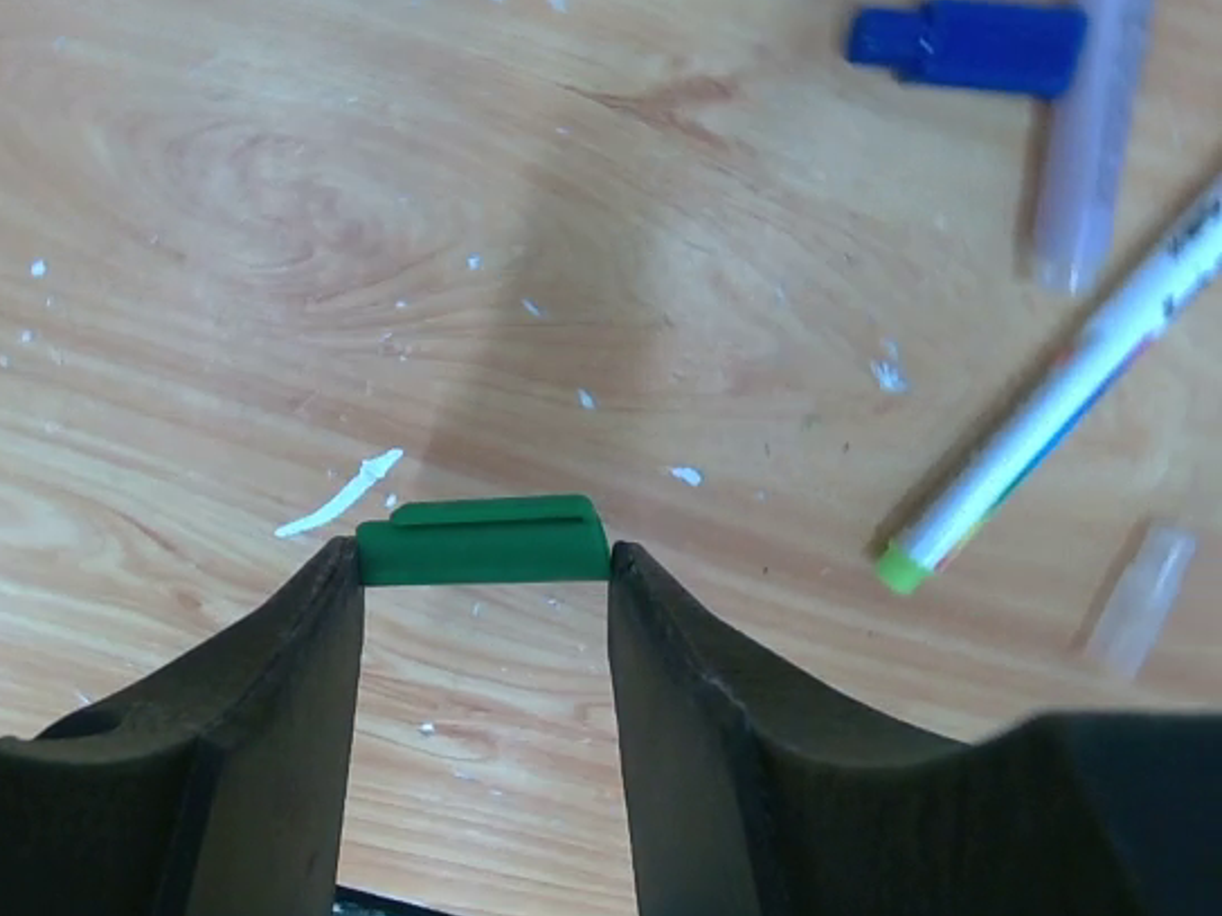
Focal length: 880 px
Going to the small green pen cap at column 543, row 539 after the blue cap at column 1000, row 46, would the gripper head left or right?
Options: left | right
left
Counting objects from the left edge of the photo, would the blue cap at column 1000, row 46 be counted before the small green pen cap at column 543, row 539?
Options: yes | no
no
